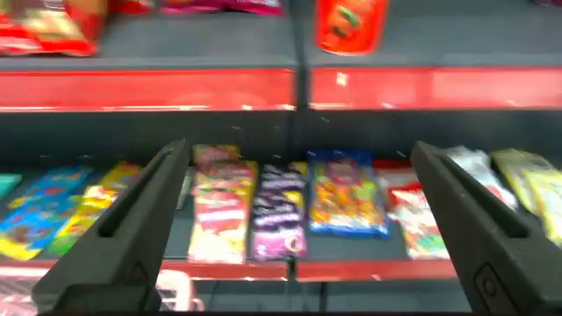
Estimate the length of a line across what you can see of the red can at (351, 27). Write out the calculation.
Real span ≈ 6.3 cm
Edges: (319, 27), (382, 27)
Span in the image = 382 − 319 = 63 px
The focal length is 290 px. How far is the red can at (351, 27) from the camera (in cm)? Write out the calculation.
Distance = focal length × real span ÷ span in the image = 290 × 6.3 ÷ 63 = 29.0 cm
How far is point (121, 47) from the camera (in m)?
0.313
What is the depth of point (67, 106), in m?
0.292
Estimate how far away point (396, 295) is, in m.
0.905
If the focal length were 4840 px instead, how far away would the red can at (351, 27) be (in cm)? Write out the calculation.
Distance = focal length × real span ÷ span in the image = 4840 × 6.3 ÷ 63 = 484.0 cm
